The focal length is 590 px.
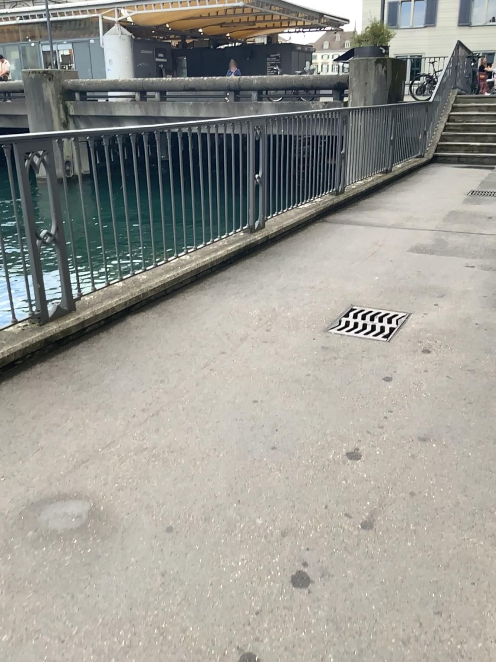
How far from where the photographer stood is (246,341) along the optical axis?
11.3 feet

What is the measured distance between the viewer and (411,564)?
5.87ft

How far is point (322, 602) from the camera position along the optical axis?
1.66m

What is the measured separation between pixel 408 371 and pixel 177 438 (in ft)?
4.21

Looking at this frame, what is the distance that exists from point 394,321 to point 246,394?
1338 millimetres

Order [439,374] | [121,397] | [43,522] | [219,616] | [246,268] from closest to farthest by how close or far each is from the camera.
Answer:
[219,616], [43,522], [121,397], [439,374], [246,268]

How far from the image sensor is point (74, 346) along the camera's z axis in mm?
3391

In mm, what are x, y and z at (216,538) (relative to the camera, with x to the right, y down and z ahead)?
(-100, 662, 1904)

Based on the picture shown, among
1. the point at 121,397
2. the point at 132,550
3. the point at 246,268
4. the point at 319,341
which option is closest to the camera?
the point at 132,550

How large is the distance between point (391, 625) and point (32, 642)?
94cm

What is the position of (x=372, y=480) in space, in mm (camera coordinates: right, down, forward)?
(454, 545, 2176)

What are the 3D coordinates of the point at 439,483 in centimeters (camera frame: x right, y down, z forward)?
(69, 55, 215)

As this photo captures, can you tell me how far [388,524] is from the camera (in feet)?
6.41

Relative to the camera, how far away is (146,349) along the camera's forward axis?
3.34 meters

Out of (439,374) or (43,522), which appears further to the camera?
(439,374)

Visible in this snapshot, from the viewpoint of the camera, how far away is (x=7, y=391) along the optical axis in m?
2.88

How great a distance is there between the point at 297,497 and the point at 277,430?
457 millimetres

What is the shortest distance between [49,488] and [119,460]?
0.28 m

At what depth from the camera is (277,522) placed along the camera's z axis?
1973 millimetres

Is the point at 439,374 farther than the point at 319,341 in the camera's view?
No

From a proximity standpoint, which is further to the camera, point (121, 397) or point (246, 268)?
point (246, 268)

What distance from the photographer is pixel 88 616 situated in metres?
1.62

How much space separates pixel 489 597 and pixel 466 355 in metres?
1.74
